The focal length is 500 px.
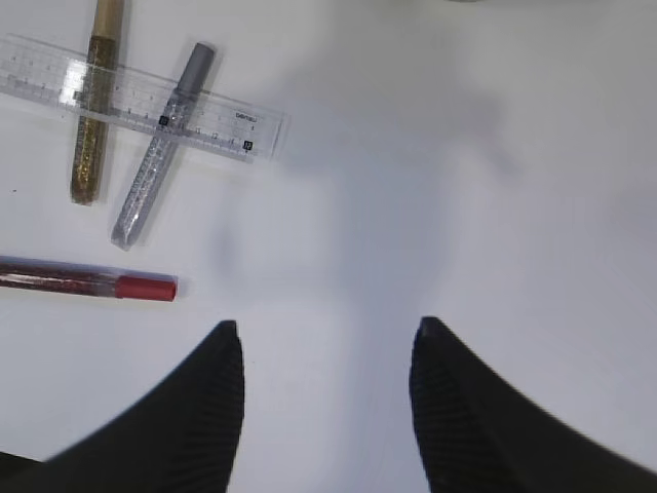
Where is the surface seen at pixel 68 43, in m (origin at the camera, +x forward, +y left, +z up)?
(0.304, 0.157, 0.110)

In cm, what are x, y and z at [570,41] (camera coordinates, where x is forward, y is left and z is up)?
(32.1, -15.1, 11.7)

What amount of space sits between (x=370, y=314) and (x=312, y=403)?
0.07 m

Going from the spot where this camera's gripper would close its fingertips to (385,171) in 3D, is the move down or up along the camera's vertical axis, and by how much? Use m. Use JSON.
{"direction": "up", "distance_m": 0.061}

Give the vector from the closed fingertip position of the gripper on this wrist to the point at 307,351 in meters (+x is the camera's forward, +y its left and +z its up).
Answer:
(0.205, 0.014, -0.055)

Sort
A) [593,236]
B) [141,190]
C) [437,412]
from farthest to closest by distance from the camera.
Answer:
[593,236] > [141,190] > [437,412]

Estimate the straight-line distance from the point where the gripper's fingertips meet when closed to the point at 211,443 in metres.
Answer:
0.04

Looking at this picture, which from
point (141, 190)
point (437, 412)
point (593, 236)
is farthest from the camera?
point (593, 236)

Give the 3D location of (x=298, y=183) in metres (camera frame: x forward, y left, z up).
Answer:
(0.318, 0.021, 0.028)

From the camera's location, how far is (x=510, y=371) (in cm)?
33.5

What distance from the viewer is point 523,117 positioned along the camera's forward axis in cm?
32.3

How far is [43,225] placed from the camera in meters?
0.31

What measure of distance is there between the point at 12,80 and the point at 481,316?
325mm

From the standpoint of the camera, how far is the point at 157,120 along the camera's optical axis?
30.4cm

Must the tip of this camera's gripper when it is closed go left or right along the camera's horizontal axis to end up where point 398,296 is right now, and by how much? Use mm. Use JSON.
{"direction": "right", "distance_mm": 45}

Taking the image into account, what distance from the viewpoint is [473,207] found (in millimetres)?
326

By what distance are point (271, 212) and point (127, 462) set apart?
0.841ft

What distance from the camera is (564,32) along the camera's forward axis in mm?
320

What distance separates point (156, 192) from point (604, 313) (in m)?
0.30

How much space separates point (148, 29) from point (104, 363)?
0.681 feet

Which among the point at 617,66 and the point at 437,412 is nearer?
the point at 437,412

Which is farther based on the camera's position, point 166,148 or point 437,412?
point 166,148

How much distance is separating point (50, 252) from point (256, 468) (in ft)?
0.62

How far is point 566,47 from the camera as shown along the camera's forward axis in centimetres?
32.1

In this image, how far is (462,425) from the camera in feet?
0.28

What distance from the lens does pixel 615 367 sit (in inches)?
13.31
